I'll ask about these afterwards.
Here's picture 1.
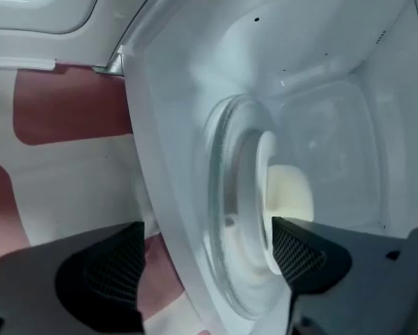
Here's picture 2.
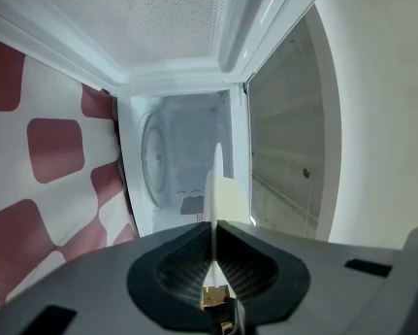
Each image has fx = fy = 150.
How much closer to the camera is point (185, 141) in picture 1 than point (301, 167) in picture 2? 2.758 m
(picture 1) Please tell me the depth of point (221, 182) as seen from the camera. 0.088 m
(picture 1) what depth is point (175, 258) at 0.083 m
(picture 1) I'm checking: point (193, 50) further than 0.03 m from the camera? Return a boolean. true
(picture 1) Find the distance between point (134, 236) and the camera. 0.069 m
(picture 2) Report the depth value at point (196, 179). 0.521 m
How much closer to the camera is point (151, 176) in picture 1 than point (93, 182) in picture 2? 0.112 m
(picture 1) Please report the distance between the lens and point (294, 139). 0.243 m
